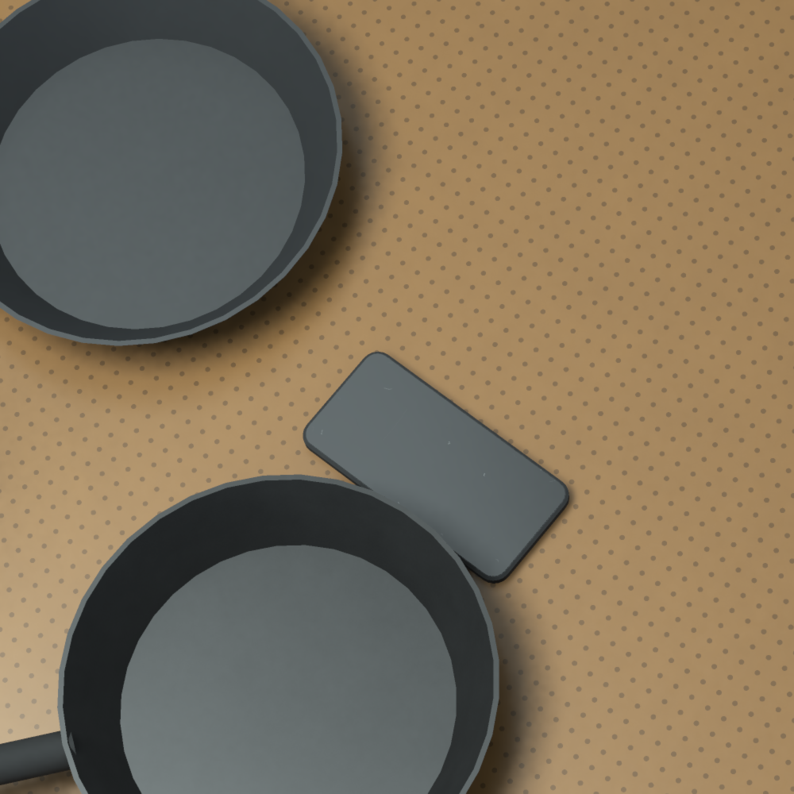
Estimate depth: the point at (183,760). Around 195 cm.
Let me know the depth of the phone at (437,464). Around 200 cm.
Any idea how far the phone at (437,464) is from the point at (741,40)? Around 31 cm.
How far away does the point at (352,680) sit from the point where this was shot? Around 196 cm.
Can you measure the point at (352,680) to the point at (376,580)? Around 6 cm.
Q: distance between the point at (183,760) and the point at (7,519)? Around 18 cm.
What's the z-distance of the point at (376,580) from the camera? Around 198 cm.
